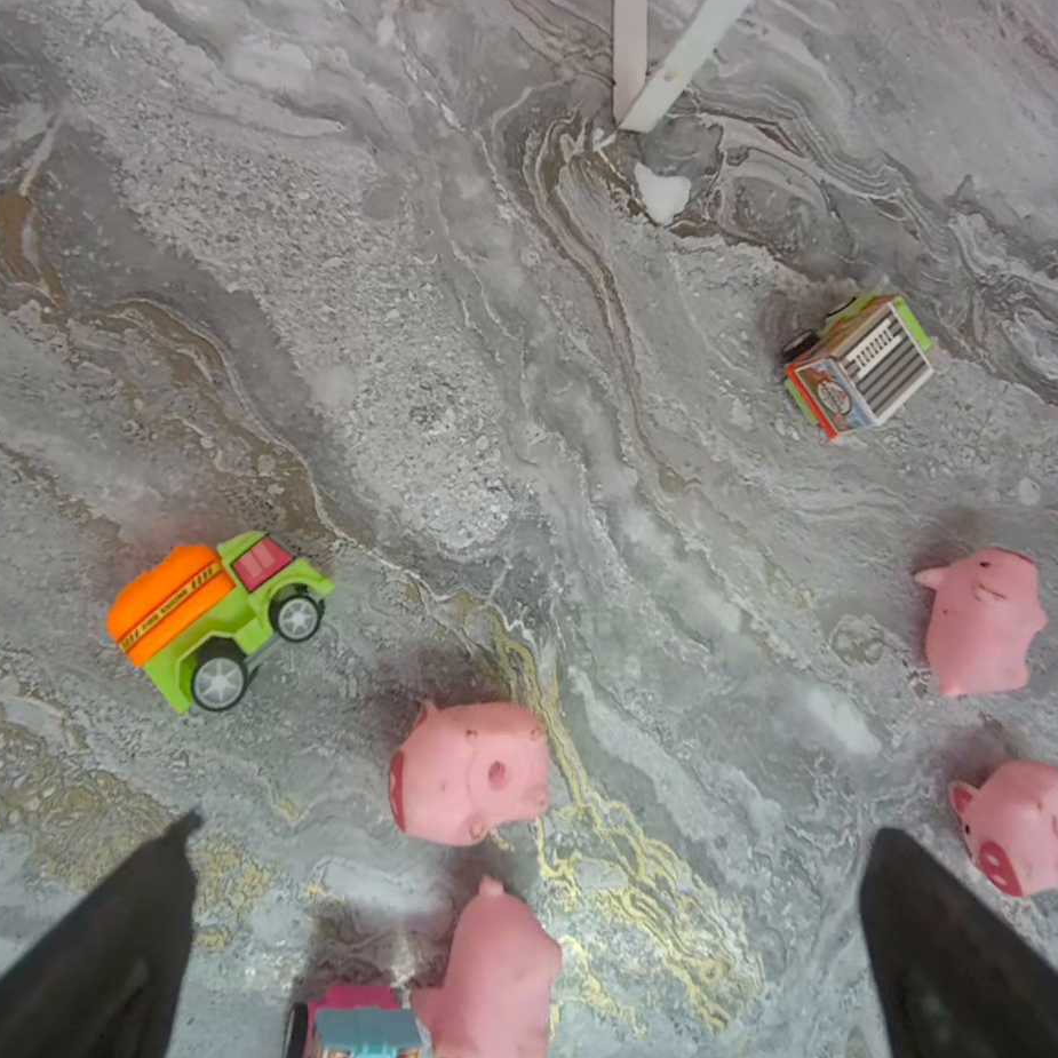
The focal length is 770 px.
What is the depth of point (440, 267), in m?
0.240
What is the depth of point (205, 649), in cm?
18.8
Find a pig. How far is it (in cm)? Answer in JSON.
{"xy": [486, 1015], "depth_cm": 19.4}
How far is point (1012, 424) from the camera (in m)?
0.296
